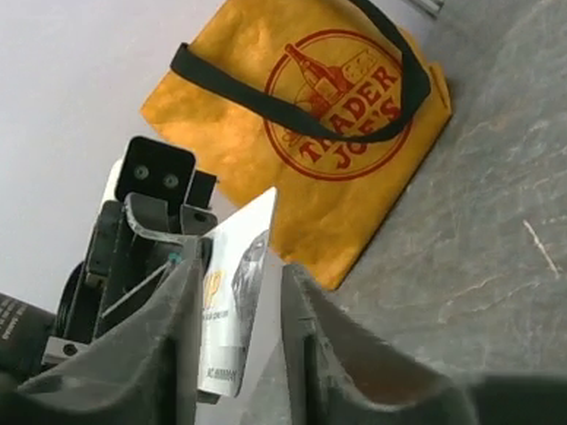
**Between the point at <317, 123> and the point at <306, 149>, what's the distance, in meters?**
Roughly 0.040 m.

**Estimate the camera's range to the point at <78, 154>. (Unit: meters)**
The point at <78, 154> sits about 0.725 m away.

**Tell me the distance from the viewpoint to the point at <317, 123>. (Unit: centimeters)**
Close to 58.5 cm.

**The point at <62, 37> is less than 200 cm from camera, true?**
Yes.

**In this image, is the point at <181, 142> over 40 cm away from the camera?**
Yes.

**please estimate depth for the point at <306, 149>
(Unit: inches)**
I'd say 24.2 in.

